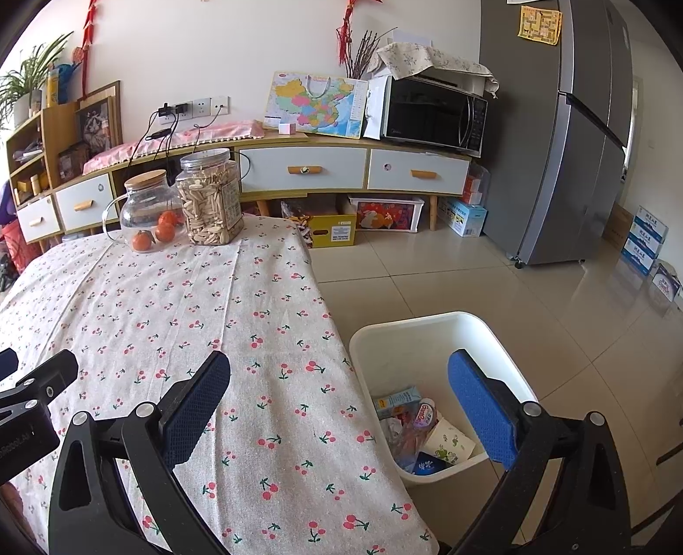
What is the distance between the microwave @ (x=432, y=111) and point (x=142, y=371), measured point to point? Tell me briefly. ~111.7 cm
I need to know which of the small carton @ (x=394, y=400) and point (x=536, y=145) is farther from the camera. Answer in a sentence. Point (x=536, y=145) sits farther back.
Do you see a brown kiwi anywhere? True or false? false
